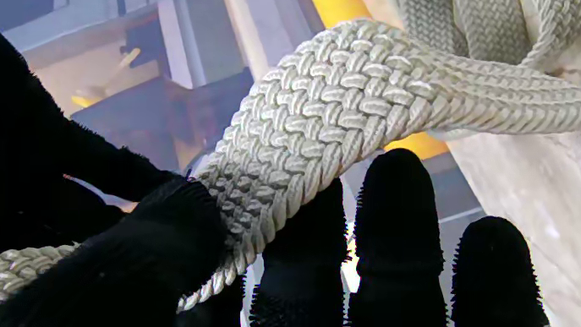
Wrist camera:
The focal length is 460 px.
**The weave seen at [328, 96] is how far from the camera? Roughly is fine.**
9 cm.

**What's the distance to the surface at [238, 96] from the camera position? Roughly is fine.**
59 cm.

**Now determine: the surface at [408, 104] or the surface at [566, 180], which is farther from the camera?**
The surface at [566, 180].

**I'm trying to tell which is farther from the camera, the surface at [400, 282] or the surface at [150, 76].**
The surface at [150, 76].

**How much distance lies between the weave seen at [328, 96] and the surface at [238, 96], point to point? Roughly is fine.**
51 cm.

